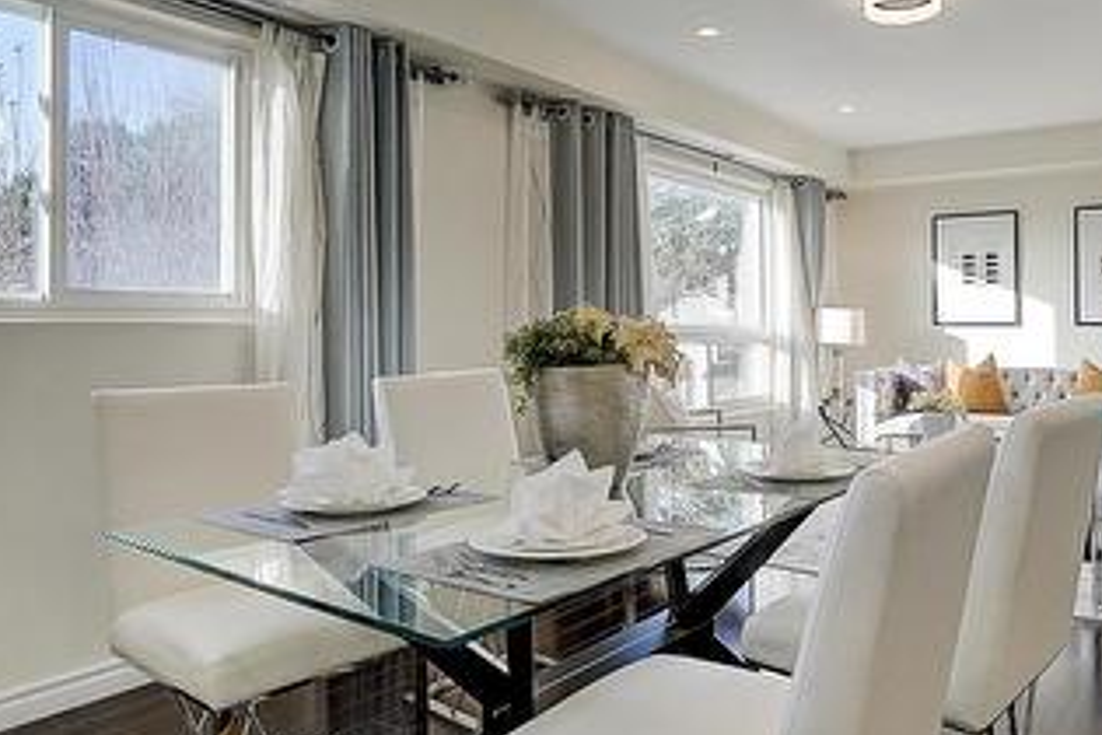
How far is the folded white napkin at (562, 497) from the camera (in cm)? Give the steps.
Edges: (509, 507), (630, 507)
Real span ~ 20.5 cm
Span in the image = 630 - 509 = 121 px
Focal length ~ 920 px
Depth = focal length * real span / span in the image = 920 * 20.5 / 121 = 155.9 cm
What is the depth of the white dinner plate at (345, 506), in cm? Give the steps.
Edges: (280, 506), (429, 496)
Real span ~ 30.6 cm
Span in the image = sqrt((429 - 280)**2 + (506 - 496)**2) = 149 px
Depth = focal length * real span / span in the image = 920 * 30.6 / 149 = 188.9 cm
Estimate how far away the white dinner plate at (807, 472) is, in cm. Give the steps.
Edges: (742, 472), (857, 471)
Real span ~ 28.9 cm
Span in the image = sqrt((857 - 742)**2 + (472 - 471)**2) = 115 px
Depth = focal length * real span / span in the image = 920 * 28.9 / 115 = 231.2 cm
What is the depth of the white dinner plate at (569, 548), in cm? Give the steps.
Edges: (467, 541), (647, 532)
Real span ~ 30.4 cm
Span in the image = sqrt((647 - 467)**2 + (541 - 532)**2) = 180 px
Depth = focal length * real span / span in the image = 920 * 30.4 / 180 = 155.4 cm
